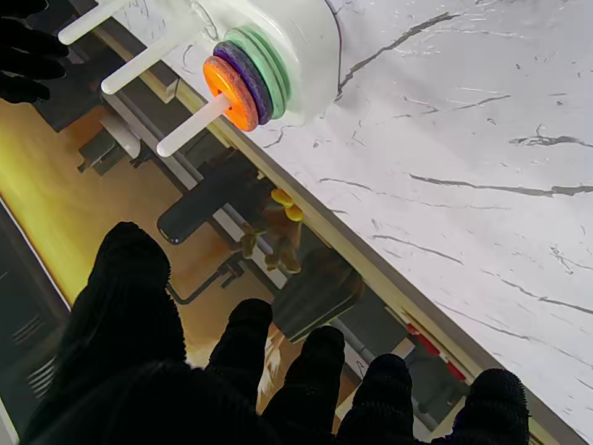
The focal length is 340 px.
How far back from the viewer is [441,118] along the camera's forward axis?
0.181 meters

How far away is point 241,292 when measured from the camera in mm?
690

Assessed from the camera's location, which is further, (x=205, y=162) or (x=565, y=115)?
(x=205, y=162)

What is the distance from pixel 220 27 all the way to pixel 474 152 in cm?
18.5

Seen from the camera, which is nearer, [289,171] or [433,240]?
[433,240]

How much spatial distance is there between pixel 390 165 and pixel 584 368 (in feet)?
0.629

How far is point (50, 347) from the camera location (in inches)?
27.56

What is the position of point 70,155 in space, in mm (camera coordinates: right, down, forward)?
(-569, -168, 844)

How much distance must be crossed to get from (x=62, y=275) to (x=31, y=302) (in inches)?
3.46

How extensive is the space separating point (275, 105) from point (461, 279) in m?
0.204

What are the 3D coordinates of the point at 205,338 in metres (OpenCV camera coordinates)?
(-0.183, 0.232, 0.669)

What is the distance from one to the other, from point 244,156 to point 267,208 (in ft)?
0.471

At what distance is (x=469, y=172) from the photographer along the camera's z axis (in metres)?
0.192

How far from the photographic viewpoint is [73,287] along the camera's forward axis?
2.422 ft

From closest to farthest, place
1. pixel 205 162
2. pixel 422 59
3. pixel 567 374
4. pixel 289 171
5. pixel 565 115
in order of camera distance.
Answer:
1. pixel 565 115
2. pixel 422 59
3. pixel 567 374
4. pixel 289 171
5. pixel 205 162

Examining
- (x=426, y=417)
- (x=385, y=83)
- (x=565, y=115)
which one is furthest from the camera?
(x=426, y=417)

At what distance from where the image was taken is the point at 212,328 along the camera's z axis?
673 millimetres

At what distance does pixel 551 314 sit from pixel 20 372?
0.919 meters

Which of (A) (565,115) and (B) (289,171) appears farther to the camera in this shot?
(B) (289,171)

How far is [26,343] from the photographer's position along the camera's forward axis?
70.8 cm

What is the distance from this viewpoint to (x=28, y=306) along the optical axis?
2.411 ft

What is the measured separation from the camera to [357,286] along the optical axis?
662mm

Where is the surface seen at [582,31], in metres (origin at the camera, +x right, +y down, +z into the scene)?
(0.091, -0.061, 0.108)
